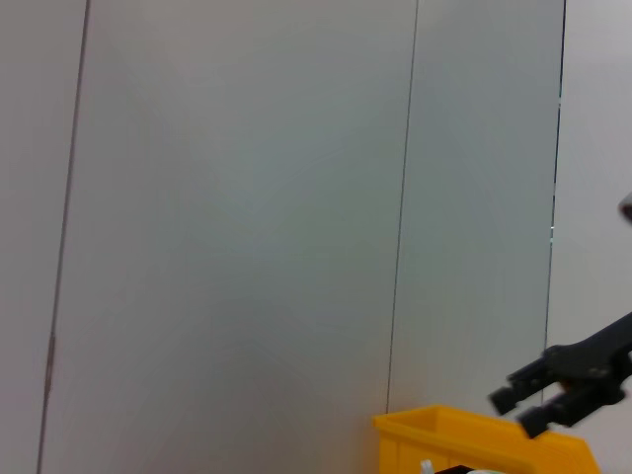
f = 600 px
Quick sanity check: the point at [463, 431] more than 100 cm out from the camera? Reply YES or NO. NO
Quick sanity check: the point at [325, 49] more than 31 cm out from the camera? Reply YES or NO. YES
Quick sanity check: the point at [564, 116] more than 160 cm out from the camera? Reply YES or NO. NO
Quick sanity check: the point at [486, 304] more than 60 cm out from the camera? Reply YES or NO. YES
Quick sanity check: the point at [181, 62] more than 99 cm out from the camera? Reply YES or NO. NO
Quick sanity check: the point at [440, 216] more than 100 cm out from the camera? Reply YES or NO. NO
